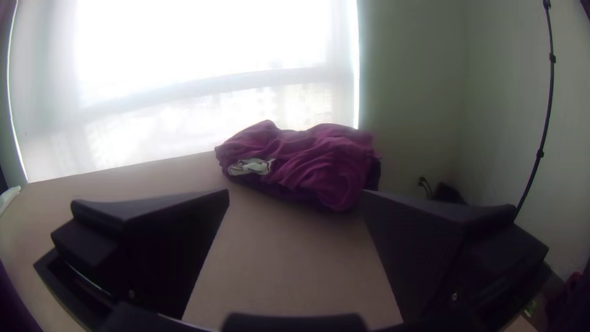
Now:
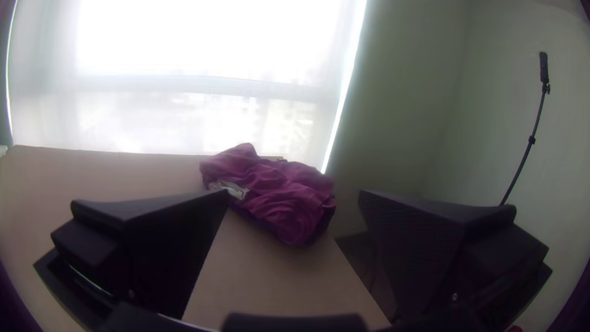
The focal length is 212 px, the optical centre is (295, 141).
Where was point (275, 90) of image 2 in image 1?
[286, 74]
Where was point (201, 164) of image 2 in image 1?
[216, 149]
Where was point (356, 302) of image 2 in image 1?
hidden
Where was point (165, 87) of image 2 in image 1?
[172, 95]
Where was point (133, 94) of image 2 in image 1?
[141, 110]
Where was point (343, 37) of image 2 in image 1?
[341, 10]
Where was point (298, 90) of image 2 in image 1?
[310, 70]
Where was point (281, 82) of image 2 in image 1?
[290, 65]
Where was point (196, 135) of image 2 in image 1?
[213, 138]
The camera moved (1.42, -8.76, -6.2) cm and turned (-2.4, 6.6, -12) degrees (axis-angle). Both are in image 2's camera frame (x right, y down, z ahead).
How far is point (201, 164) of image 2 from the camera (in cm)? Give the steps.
Same point in image 1: (216, 149)
Lens distortion: too large to triangulate
Depth ≈ 43.8 cm
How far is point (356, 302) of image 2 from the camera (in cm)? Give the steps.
Same point in image 1: hidden, so can't triangulate
Depth ≈ 25.0 cm
